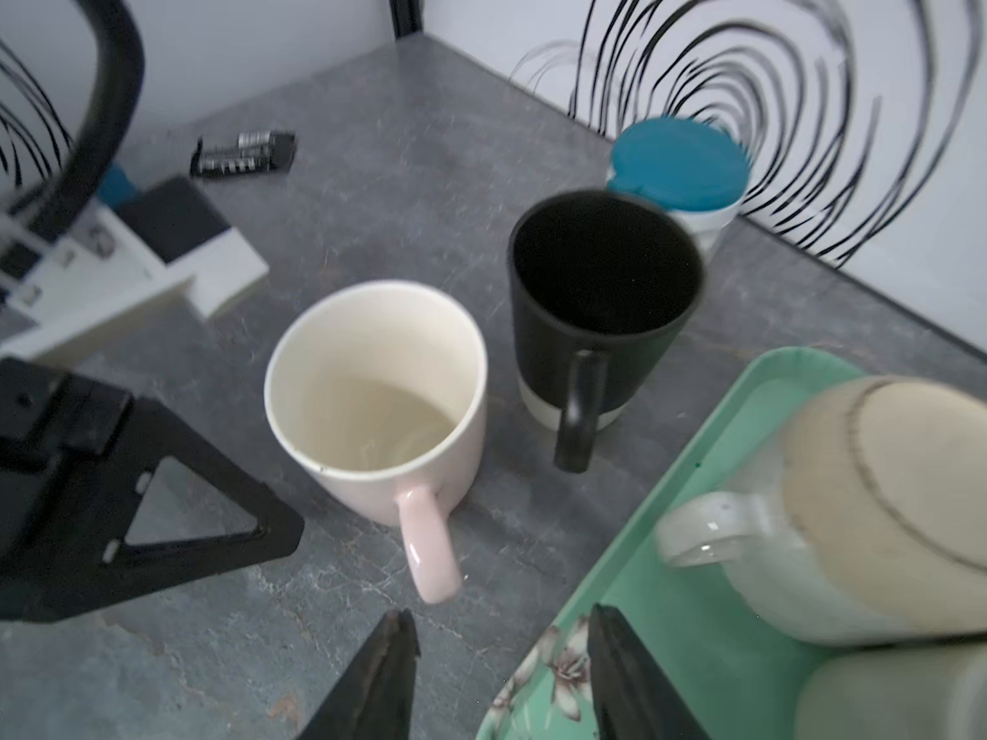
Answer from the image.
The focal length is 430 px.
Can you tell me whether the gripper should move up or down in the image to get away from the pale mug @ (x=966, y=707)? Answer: Up.
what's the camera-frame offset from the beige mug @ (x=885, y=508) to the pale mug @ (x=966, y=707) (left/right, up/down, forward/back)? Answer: Right: 0.8 centimeters, down: 4.9 centimeters, back: 1.7 centimeters.
